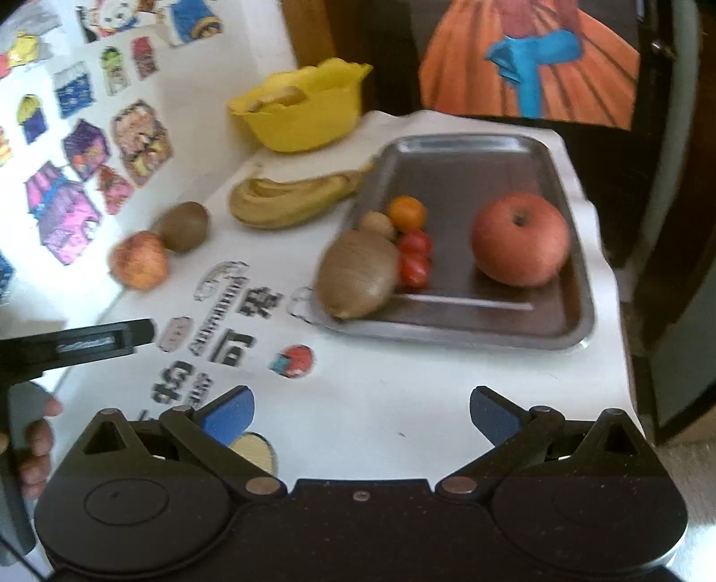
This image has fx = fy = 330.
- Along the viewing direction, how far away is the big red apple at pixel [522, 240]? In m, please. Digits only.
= 0.20
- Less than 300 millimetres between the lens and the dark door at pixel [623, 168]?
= no
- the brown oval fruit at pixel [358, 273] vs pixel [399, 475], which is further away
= brown oval fruit at pixel [358, 273]
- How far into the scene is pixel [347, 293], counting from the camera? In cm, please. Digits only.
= 22
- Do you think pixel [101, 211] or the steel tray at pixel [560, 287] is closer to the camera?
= steel tray at pixel [560, 287]
